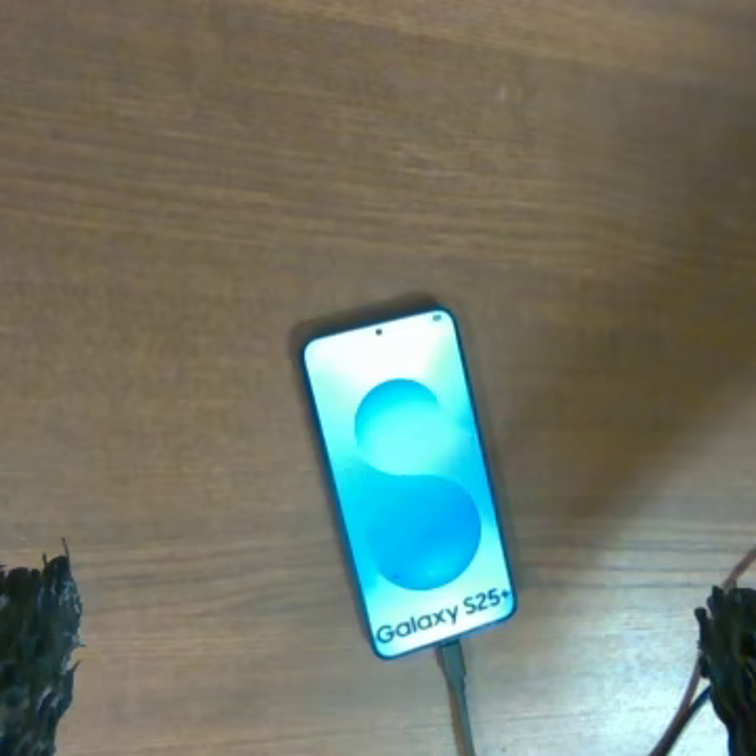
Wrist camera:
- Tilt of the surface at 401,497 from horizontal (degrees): 2
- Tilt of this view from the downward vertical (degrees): 13
